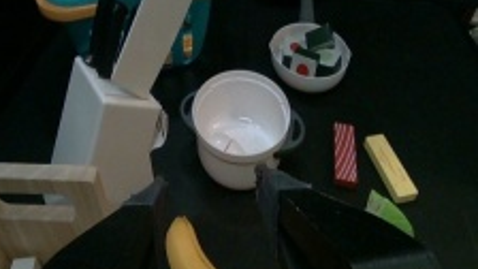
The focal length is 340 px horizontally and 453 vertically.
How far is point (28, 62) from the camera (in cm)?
53.3
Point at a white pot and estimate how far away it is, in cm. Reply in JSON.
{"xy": [242, 120], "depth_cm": 43.1}
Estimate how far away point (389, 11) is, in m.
0.586
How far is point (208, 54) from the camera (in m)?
0.533
